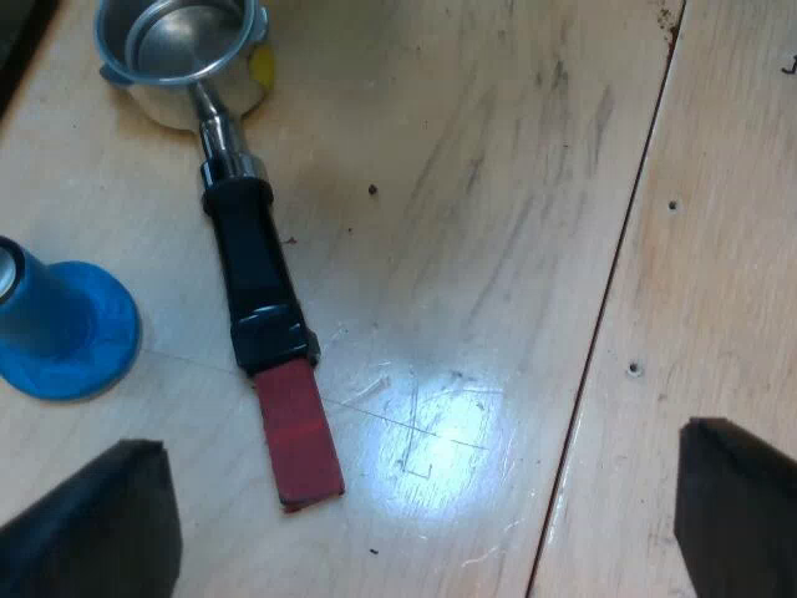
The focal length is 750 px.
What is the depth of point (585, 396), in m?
0.283
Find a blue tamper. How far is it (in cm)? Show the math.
Pixel: (70, 335)
Edge pixels: (70, 261), (70, 399)
Size in pixels = 399 - 261 = 138 px
Real size ≈ 5.0 cm
Depth = focal length · real size / size in pixels = 750 · 5.0 / 138 = 27.2 cm
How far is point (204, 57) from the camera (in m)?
0.296
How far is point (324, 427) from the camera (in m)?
0.255
